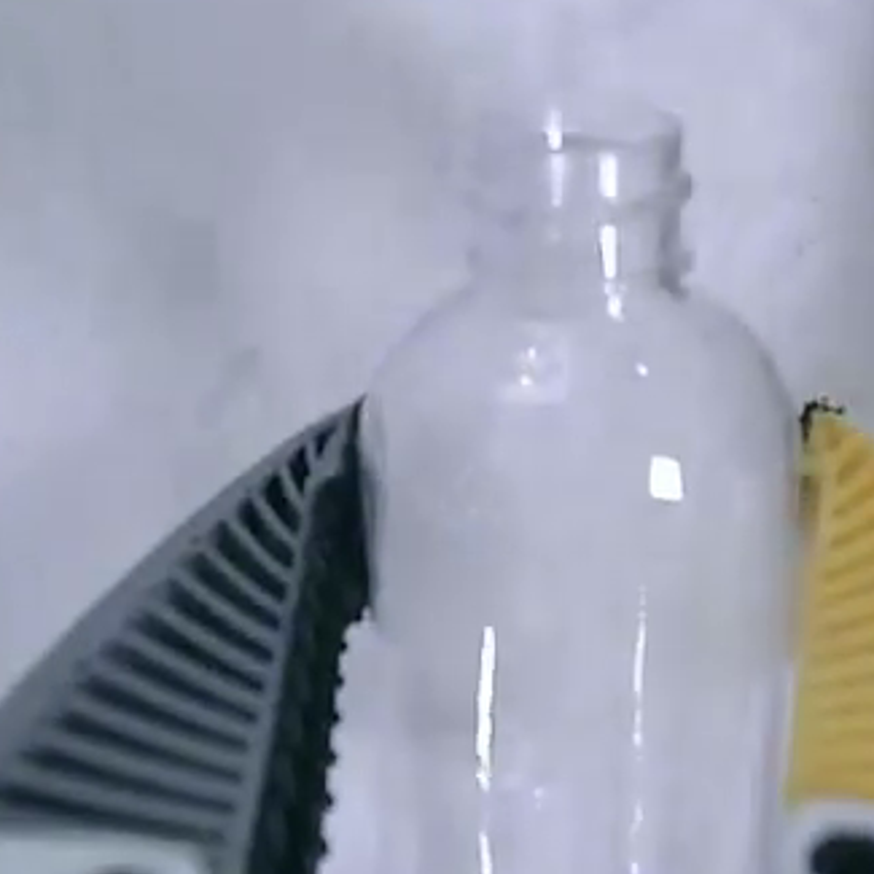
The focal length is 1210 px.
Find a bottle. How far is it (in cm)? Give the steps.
Position in the image: (582, 434)
Endpoints: (372, 504), (794, 504)
Size in pixels = 794 - 372 = 422 px
Real size ≈ 4.2 cm
Depth = focal length × real size / size in pixels = 1210 × 4.2 / 422 = 12.0 cm
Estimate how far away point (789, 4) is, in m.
0.164
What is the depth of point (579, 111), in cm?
16.5
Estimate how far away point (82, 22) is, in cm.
16.1
